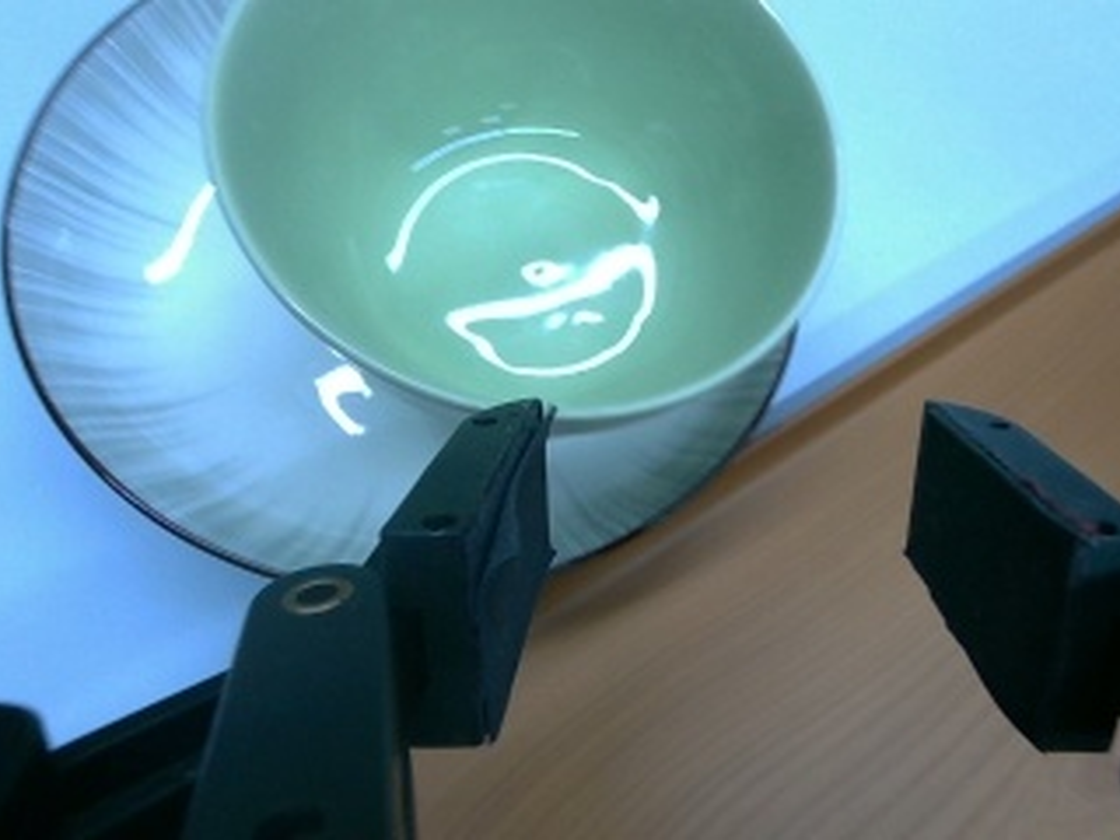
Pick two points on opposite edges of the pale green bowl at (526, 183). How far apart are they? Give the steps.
True size ≈ 11.6 cm
Opposite edges: (225, 208), (834, 208)
Size in pixels = 834 − 225 = 609 px
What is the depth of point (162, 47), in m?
0.188
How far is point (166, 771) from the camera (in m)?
0.064
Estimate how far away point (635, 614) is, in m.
0.190
